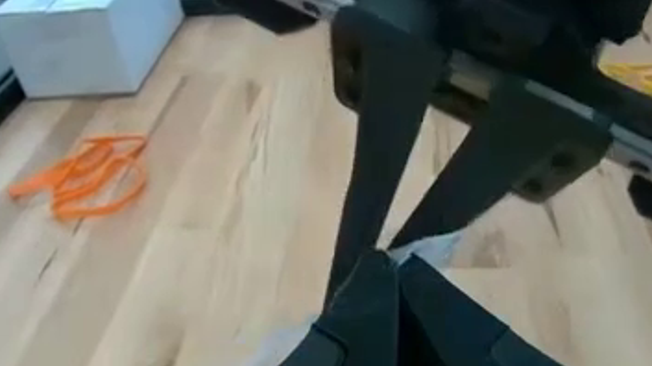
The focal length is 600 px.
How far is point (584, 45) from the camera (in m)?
0.149
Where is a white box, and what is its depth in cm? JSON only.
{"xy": [89, 19], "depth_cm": 46.9}
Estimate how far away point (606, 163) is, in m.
0.383
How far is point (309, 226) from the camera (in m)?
0.367
